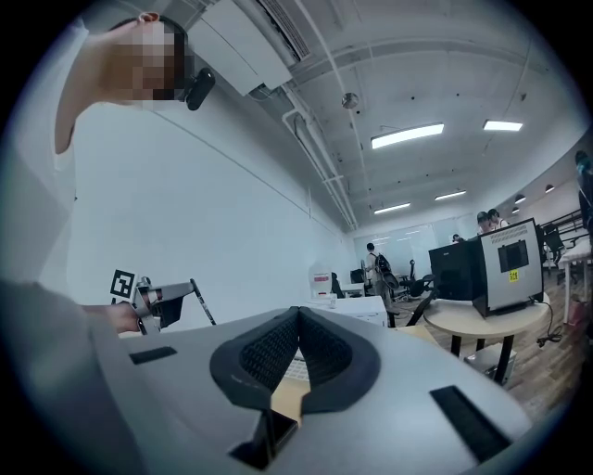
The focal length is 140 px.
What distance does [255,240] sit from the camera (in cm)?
116.8

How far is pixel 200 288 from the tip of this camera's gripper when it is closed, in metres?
0.830

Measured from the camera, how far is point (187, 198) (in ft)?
2.276

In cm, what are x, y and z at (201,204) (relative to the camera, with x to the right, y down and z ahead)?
(-61.6, -21.1, 77.9)

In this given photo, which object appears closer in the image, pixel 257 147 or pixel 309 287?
pixel 257 147

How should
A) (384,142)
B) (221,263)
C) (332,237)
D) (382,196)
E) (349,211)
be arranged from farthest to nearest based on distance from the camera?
1. (382,196)
2. (349,211)
3. (332,237)
4. (384,142)
5. (221,263)

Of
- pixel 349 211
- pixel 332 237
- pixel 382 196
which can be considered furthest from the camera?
pixel 382 196

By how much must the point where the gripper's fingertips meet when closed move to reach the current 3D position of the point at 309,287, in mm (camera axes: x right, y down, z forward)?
(176, 653, 1817)

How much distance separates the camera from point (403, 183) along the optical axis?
4.049 meters

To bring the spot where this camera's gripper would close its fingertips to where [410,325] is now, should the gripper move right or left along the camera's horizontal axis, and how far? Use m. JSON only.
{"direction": "right", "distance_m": 0.821}

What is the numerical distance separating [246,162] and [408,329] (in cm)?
183.0

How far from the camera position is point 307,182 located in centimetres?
263.5

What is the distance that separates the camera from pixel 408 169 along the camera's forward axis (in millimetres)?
3339

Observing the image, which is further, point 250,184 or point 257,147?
point 257,147

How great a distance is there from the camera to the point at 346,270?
4489mm

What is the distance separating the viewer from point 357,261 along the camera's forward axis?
5354mm

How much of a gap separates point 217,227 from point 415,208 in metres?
6.134

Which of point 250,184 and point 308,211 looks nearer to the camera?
point 250,184

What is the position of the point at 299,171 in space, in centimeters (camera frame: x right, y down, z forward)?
(3.1, -121.9, 242.8)

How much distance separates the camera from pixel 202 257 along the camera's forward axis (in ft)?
2.405

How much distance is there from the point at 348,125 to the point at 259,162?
79.02 inches

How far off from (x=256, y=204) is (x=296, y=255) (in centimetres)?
83.4

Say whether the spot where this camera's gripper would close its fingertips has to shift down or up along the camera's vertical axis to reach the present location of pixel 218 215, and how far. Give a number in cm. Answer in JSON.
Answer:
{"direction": "up", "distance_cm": 20.3}

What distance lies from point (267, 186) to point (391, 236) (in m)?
5.125

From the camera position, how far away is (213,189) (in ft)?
2.851

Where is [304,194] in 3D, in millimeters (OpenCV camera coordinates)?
(111, -755, 2381)

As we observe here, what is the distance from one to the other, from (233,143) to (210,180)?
518mm
